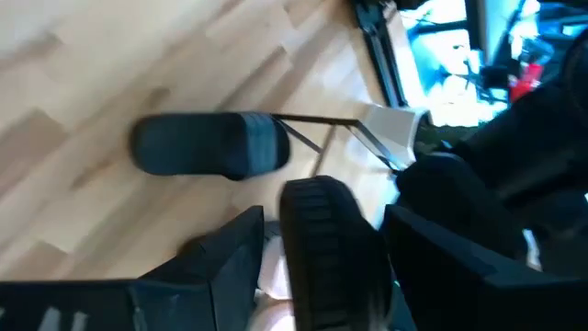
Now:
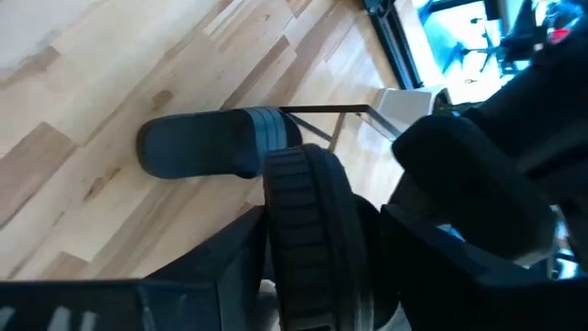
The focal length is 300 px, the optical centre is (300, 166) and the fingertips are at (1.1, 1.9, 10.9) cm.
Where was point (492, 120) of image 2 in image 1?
[476, 153]
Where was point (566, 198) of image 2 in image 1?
[536, 224]
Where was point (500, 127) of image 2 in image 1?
[482, 159]
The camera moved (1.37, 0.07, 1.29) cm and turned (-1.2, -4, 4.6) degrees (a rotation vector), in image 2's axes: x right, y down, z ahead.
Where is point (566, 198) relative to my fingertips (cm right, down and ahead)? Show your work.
Match in image 1: (536, 224)
Lens distortion: small
Without the rotation = (536, 224) rotated by (1.2, 4, -4.6) degrees = (575, 200)
Disparity in x = 575 - 566 = 9 px, too small to triangulate
Depth ≈ 16.0 cm
Right of the camera ≈ 14.4 cm
Down from the camera ≈ 1.7 cm
Offset = (right, down, depth) - fingertips = (14.4, 1.7, 16.0) - (1.1, 1.9, 10.9) = (13.3, -0.2, 5.1) cm
Between the fingers? no
